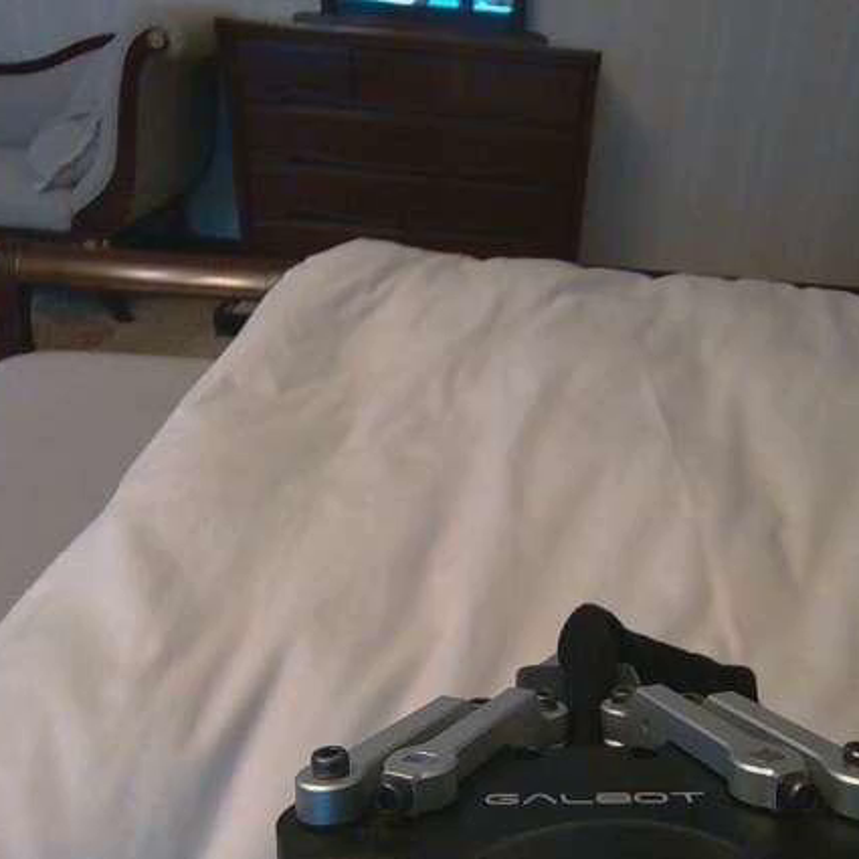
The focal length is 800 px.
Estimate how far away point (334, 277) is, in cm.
110.9
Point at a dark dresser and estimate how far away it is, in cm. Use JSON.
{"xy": [427, 140], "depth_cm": 254.9}
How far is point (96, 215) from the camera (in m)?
2.407
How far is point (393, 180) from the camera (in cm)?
261.0
